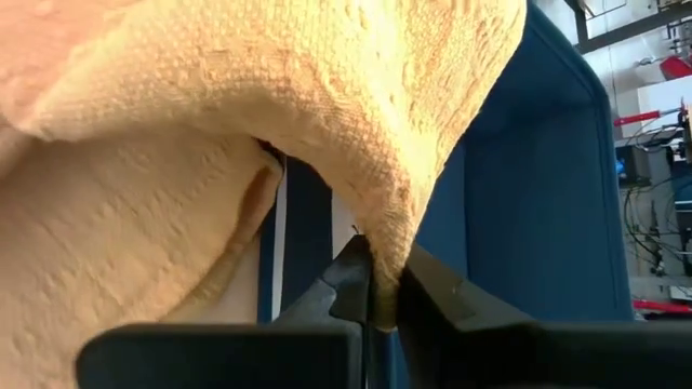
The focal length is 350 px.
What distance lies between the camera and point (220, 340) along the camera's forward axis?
3.4 cm

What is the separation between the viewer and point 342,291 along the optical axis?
69mm

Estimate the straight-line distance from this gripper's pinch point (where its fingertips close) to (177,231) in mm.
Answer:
121

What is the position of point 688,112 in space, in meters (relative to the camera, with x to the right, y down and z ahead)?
(2.108, -0.497, 2.126)

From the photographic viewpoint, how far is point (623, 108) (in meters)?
3.048

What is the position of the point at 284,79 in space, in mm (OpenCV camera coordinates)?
(-14, -28, 86)

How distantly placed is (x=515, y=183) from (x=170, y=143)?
1.088ft

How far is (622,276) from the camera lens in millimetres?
306

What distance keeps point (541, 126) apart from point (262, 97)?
0.351m

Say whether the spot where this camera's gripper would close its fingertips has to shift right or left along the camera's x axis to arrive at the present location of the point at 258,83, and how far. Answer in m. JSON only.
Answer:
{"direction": "left", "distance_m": 0.032}

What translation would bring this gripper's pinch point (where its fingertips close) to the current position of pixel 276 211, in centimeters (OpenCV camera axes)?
(-5.3, -0.8, 11.1)

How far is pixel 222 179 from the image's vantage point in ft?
0.653

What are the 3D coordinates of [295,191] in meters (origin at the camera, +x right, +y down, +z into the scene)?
(-0.032, -0.001, 0.231)

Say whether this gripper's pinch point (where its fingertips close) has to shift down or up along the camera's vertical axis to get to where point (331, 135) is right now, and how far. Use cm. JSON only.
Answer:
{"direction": "up", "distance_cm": 3.3}

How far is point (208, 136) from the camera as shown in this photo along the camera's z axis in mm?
197

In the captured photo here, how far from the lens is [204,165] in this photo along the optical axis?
19.3 centimetres

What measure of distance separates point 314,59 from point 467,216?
1.143 feet

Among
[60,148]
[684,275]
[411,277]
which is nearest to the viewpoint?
[411,277]

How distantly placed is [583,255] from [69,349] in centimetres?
38.6

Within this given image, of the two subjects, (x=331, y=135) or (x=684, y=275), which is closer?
(x=331, y=135)

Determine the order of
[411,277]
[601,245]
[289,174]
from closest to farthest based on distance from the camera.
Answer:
[411,277], [289,174], [601,245]

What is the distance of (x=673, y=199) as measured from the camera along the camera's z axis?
212.3cm

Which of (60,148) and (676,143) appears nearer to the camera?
(60,148)

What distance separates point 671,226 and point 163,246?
287.2 cm

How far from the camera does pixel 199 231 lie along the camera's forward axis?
18.8cm

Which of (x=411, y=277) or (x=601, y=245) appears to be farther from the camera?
(x=601, y=245)

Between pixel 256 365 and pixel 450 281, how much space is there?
0.050m
